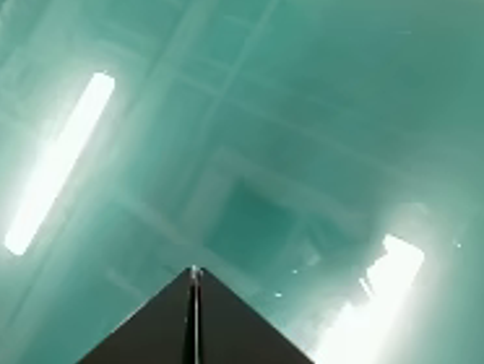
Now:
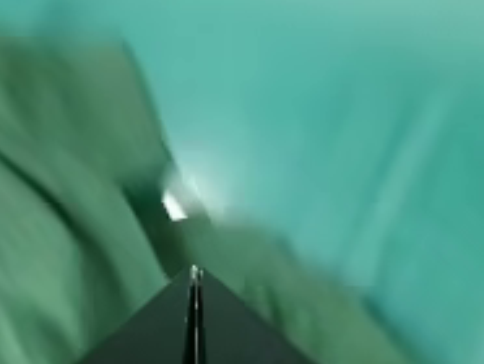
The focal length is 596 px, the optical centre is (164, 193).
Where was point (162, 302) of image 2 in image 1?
on the gripper
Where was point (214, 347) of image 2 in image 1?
on the gripper
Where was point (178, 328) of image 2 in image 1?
on the gripper
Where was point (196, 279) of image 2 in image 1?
on the gripper
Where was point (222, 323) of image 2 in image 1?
on the gripper
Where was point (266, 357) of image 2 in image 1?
on the gripper
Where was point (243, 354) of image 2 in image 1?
on the gripper
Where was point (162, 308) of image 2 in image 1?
on the gripper
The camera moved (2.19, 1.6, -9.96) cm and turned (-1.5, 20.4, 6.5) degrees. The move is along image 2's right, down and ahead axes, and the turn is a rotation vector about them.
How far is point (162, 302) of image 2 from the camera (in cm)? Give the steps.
Same point in image 1: it moves with the camera, so can't triangulate
Depth by eye ≈ 14.0 cm
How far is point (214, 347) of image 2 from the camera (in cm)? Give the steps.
Same point in image 1: it moves with the camera, so can't triangulate
Depth by eye ≈ 12.0 cm
